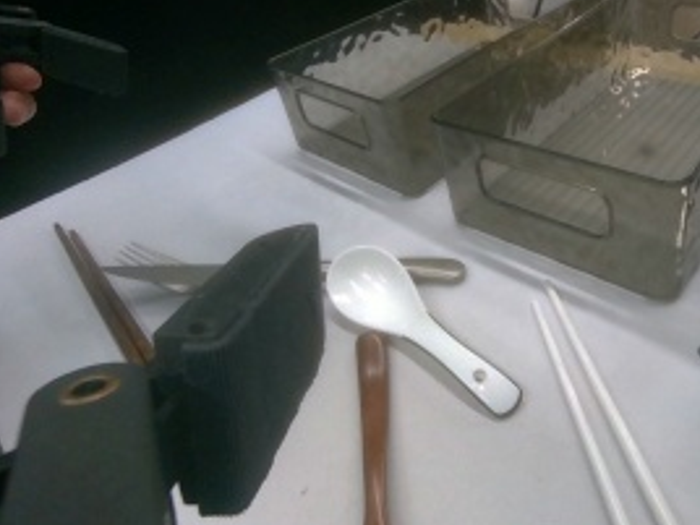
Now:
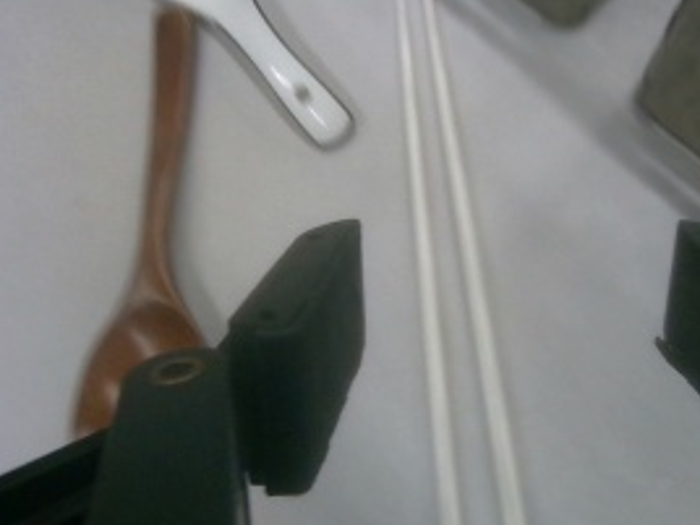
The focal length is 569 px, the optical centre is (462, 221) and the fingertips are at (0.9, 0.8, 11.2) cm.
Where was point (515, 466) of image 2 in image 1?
out of view
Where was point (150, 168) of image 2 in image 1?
[363, 450]
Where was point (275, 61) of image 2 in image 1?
[455, 356]
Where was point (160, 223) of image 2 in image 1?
[379, 490]
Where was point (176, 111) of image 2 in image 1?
[379, 402]
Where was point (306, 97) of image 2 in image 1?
[483, 378]
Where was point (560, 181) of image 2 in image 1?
out of view
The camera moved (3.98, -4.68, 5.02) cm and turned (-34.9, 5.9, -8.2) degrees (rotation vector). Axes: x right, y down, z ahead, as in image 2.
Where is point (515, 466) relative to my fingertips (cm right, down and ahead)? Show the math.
Match in image 1: out of view, so can't triangulate
Depth by eye ≈ 17.9 cm
Right of the camera = (x - centre x) · depth / focal length = (515 - 462) · 17.9 / 569 = 1.7 cm
Down from the camera = (y - centre y) · depth / focal length = (466 - 221) · 17.9 / 569 = 7.7 cm
From the fingertips = (right, down, depth) - fingertips = (1.7, 7.7, 17.9) - (0.9, 0.8, 11.2) = (0.8, 6.9, 6.7) cm
Between the fingers? no
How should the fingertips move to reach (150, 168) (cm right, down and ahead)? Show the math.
Match in image 1: (363, 450)
Lens distortion: small
Corrected for the turn = (363, 450) rotated by (34.9, -5.9, 8.2) degrees = (299, 71)
Parallax in x = 299 - 150 = 149 px
Pixels from centre = 299 - 462 = -163 px
Depth = (focal length · move right - pixels from centre · move ahead) / parallax = (569 · 3.98 - (-163) · 5.02) / 149 = (2264.62 - (-818.26)) / 149 = 3082.88 / 149 = 20.7 cm
Right of the camera ≈ -11.5 cm
Down from the camera ≈ -2.0 cm
From the fingertips = (right, down, depth) - fingertips = (-11.5, -2.0, 20.7) - (0.9, 0.8, 11.2) = (-12.4, -2.8, 9.5) cm
Between the fingers? no
